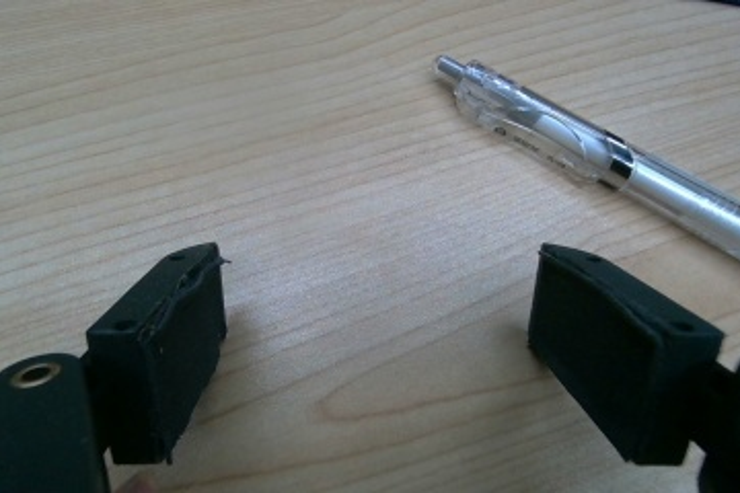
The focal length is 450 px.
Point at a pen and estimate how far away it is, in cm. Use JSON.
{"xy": [607, 159], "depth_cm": 12.0}
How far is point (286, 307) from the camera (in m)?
0.108
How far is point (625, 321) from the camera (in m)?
0.066
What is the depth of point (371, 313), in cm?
10.7
